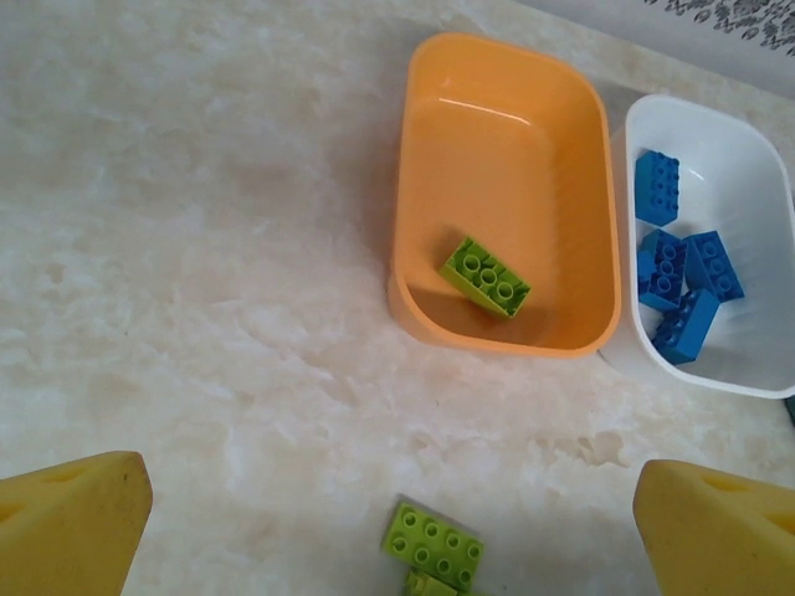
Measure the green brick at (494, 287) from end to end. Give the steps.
True size ≈ 6.5 cm
Edges: (452, 254), (520, 308)
Size in pixels = √((520 - 452)² + (308 - 254)²) = 87 px
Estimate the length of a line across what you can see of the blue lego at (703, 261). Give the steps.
True size ≈ 6.4 cm
Edges: (692, 235), (722, 302)
Size in pixels = √((722 - 692)² + (302 - 235)²) = 73 px
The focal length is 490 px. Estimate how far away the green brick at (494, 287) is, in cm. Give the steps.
Depth = focal length · true size / size in pixels = 490 · 6.5 / 87 = 36.6 cm
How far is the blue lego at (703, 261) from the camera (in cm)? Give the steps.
Depth = focal length · true size / size in pixels = 490 · 6.4 / 73 = 43.0 cm
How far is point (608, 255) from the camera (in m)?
0.350
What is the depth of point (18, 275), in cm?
30.7
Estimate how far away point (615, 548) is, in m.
0.354
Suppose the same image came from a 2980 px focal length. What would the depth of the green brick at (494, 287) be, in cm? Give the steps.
Depth = focal length · true size / size in pixels = 2980 · 6.5 / 87 = 222.6 cm
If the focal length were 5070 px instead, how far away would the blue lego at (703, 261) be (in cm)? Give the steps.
Depth = focal length · true size / size in pixels = 5070 · 6.4 / 73 = 444.5 cm
